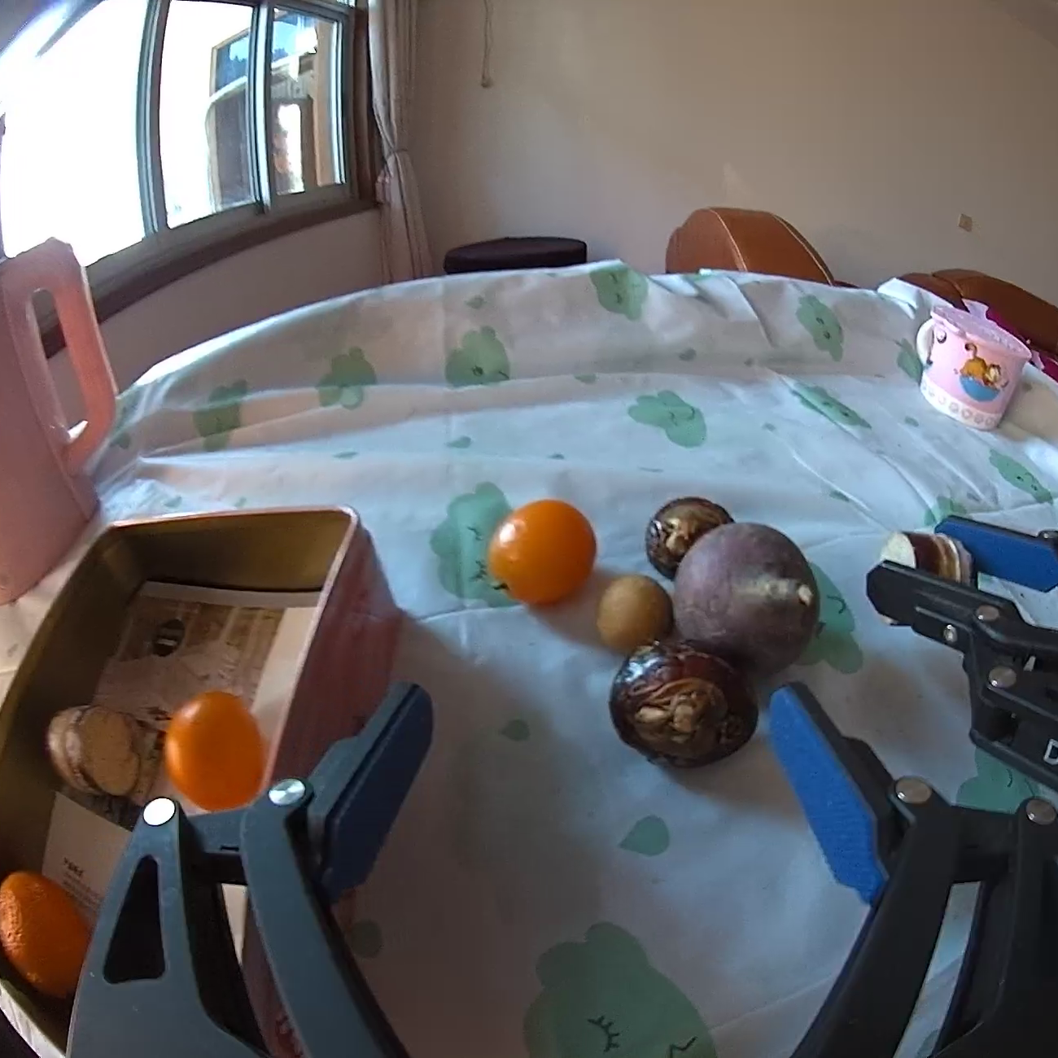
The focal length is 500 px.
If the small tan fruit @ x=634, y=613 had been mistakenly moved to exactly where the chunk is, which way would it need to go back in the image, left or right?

Left.

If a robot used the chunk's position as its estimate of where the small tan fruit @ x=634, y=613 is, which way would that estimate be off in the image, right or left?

Right.

